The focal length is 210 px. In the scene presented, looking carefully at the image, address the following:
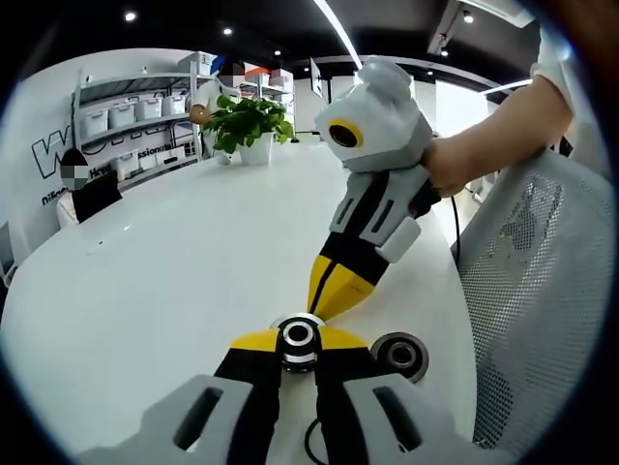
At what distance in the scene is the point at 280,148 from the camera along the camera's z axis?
48.60 inches

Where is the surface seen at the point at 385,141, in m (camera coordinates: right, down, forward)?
(0.050, -0.058, 0.112)

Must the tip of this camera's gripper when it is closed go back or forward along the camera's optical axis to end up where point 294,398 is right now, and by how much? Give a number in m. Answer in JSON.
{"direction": "back", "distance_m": 0.018}

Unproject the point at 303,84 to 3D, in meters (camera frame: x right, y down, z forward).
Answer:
(-0.062, -4.293, 4.700)

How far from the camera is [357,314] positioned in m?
0.157

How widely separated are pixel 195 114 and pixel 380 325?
142.8 cm

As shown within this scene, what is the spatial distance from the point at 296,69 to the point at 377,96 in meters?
6.165

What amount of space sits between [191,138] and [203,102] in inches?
67.86

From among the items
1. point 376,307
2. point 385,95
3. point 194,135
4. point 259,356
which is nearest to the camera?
point 259,356

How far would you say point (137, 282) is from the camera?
184mm

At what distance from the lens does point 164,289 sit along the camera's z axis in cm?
17.9

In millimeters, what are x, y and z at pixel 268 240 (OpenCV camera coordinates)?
(-48, 7, 261)

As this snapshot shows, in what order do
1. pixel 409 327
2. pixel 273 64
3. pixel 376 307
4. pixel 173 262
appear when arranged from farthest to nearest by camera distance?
pixel 273 64
pixel 173 262
pixel 376 307
pixel 409 327

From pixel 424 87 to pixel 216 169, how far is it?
5.977 m

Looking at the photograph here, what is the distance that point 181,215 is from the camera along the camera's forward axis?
354 mm

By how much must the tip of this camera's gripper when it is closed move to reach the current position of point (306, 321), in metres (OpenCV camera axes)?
(-0.003, 0.000, 0.016)

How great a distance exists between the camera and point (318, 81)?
1694 millimetres

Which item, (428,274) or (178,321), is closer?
(178,321)

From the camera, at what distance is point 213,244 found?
256 mm

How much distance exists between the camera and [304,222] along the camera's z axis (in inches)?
11.93

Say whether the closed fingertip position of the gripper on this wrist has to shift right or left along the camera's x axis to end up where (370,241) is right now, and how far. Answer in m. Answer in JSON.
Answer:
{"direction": "right", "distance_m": 0.040}

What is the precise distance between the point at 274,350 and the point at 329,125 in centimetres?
13.8

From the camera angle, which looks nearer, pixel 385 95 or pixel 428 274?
pixel 385 95

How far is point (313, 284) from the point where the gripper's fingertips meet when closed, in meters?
0.041

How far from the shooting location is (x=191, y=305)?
16.3 cm

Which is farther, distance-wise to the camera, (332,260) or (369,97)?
(332,260)

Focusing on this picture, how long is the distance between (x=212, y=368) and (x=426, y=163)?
223 millimetres
